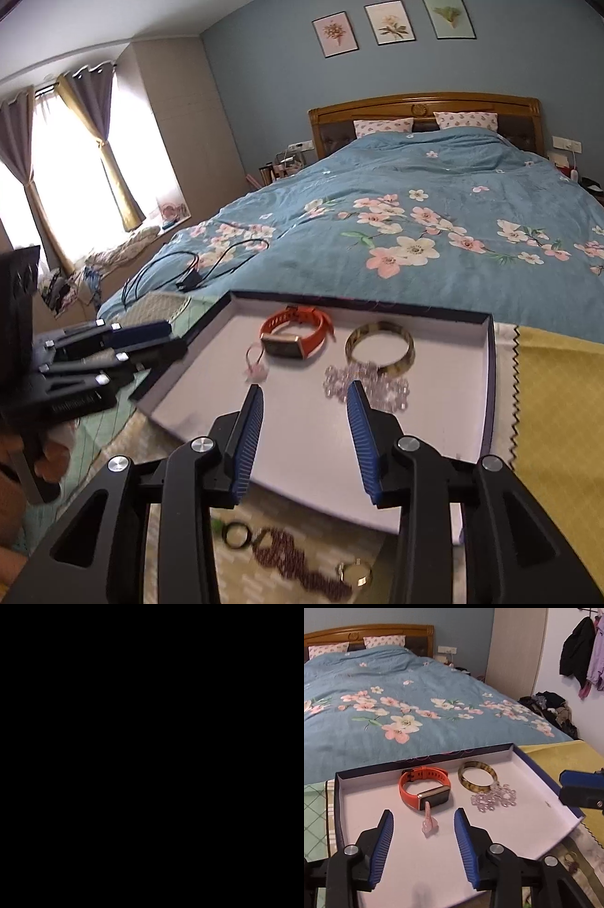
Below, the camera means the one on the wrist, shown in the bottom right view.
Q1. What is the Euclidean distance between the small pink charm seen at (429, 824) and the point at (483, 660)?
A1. ~2.72 meters

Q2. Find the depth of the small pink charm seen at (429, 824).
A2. ~0.19 meters

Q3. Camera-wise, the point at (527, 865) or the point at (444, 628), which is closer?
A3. the point at (527, 865)

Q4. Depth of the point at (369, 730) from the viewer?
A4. ~0.43 meters

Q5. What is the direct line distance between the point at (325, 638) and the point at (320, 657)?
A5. ~0.33 meters

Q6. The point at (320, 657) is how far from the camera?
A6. ~1.26 meters

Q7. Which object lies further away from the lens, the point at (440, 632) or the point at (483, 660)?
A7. the point at (483, 660)

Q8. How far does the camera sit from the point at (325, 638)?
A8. ~1.33 meters

